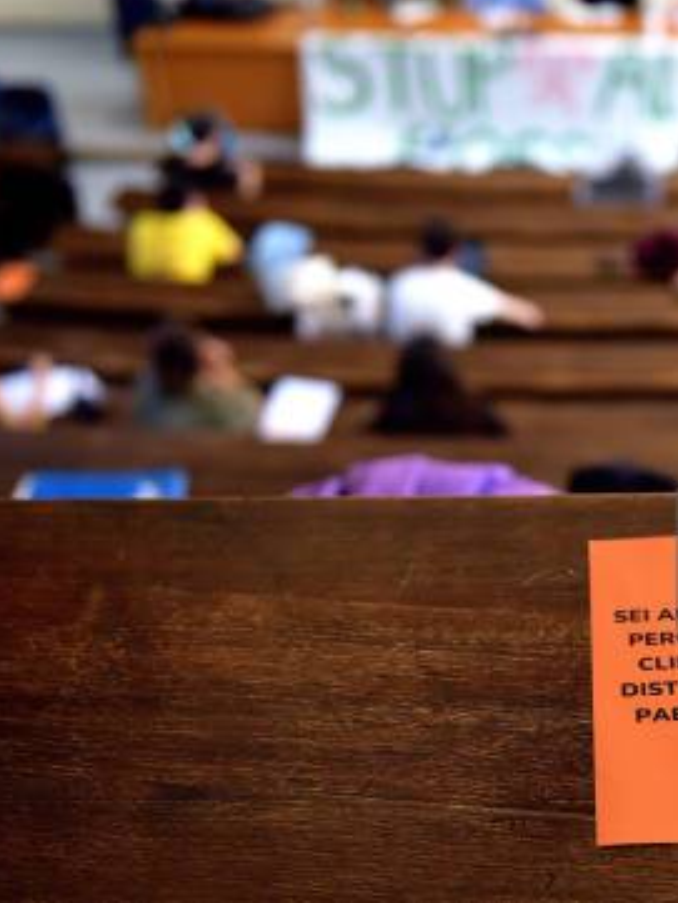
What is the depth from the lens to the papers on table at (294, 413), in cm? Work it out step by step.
Opposite edges: (260, 409), (338, 409)
True size across the line of sight: about 23.9 cm
Apparent size = 338 - 260 = 78 px
Focal length: about 1400 px
Depth = focal length * true size / apparent size = 1400 * 23.9 / 78 = 429.0 cm
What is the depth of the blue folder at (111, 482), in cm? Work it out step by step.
Opposite edges: (15, 485), (189, 483)
True size across the line of sight: about 30.9 cm
Apparent size = sqrt((189 - 15)^2 + (485 - 483)^2) = 174 px
Depth = focal length * true size / apparent size = 1400 * 30.9 / 174 = 248.6 cm
